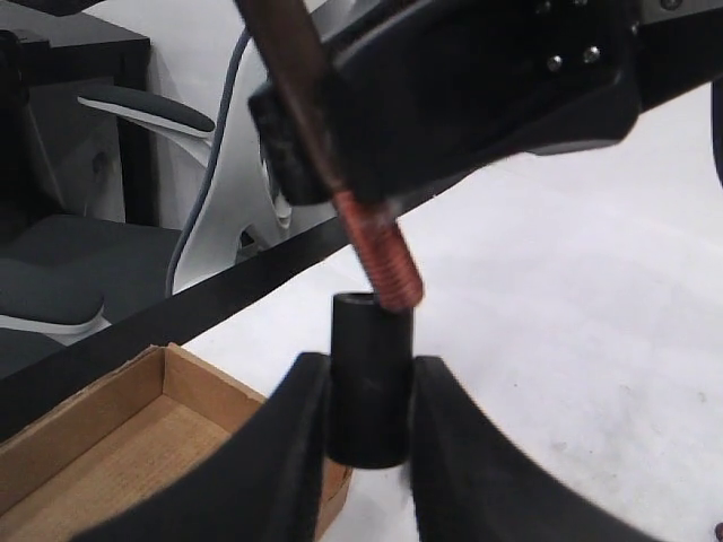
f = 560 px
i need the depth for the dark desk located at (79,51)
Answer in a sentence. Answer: I'd say 104.9 centimetres.
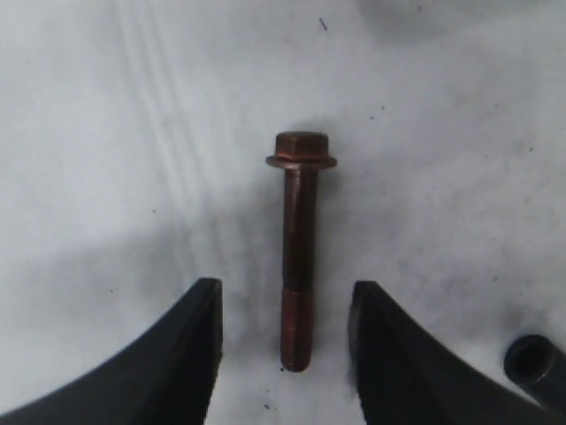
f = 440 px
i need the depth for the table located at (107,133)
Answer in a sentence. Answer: I'd say 12.6 centimetres.
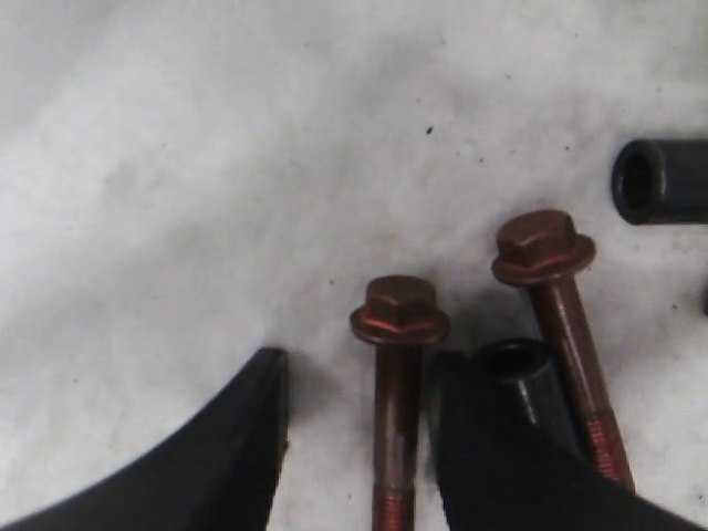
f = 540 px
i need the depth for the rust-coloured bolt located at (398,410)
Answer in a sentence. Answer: I'd say 10.6 centimetres.
